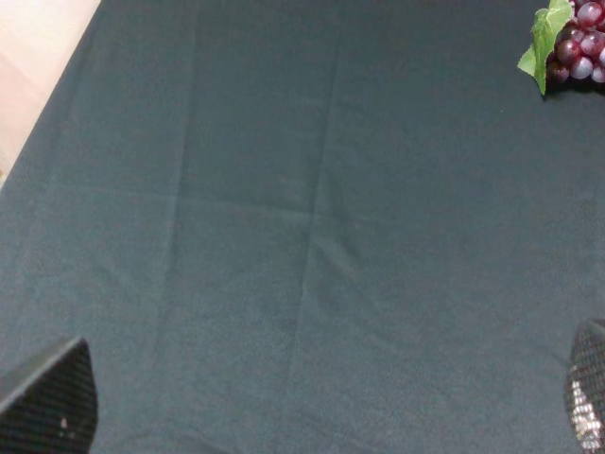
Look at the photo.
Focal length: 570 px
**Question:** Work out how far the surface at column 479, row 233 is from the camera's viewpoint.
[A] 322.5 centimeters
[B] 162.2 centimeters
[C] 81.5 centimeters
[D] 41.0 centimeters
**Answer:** [D]

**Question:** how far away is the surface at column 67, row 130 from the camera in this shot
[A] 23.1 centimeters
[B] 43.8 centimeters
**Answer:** [B]

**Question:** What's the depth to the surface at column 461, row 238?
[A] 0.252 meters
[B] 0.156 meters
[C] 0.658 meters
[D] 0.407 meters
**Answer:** [D]

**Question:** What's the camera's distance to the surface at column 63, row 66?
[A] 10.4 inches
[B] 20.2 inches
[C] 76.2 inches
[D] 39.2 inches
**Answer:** [B]

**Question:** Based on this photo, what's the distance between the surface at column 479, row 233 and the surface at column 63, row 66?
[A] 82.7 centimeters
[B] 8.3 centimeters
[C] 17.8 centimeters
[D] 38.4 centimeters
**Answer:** [D]

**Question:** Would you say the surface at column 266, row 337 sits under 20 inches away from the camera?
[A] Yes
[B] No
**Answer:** [A]

